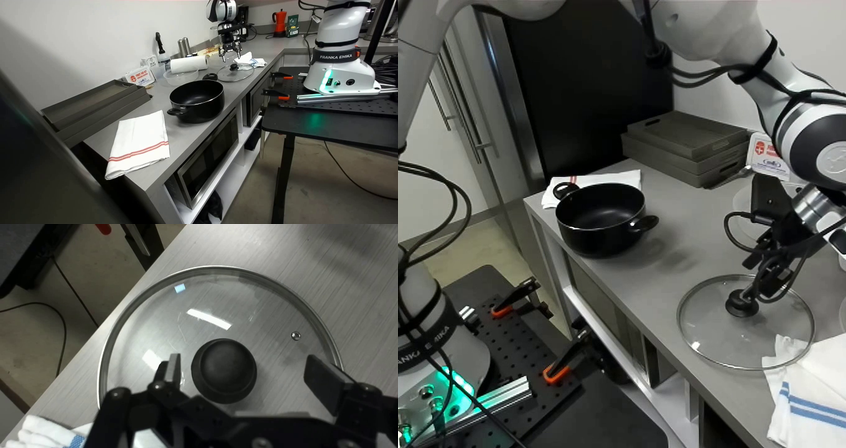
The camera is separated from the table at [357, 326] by 0.251 m.
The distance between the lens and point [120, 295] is 1.110 m.
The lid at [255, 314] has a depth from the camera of 0.261 m.
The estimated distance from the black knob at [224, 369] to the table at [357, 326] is 0.183 m.
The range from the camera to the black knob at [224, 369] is 0.162 m.
